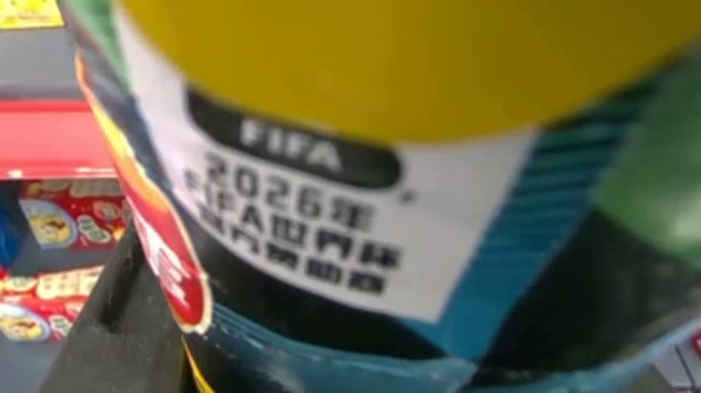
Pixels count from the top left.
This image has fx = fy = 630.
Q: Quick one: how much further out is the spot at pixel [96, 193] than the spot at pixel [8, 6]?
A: About 0.314 meters.
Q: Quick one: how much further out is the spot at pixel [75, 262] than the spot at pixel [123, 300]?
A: About 0.581 meters.
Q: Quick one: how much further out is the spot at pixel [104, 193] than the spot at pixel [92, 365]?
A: About 0.544 meters.
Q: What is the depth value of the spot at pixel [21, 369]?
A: Roughly 0.605 meters from the viewpoint.
